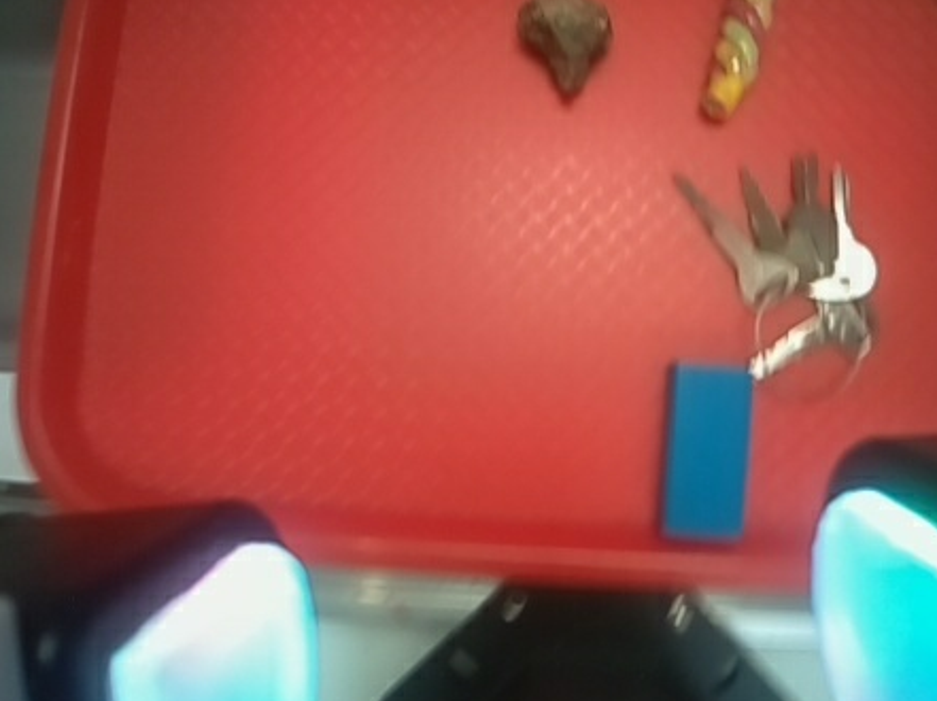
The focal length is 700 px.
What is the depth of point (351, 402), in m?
0.267
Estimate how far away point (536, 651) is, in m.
0.246
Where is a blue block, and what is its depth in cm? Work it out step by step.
Location: (708, 396)
Edges: (703, 538), (713, 368)
Size in the image = √((713 - 703)² + (538 - 368)²) = 170 px
Real size ≈ 6.1 cm
Depth = focal length × real size / size in the image = 700 × 6.1 / 170 = 25.1 cm
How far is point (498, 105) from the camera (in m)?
0.277
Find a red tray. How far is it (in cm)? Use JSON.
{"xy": [368, 289], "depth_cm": 27.1}
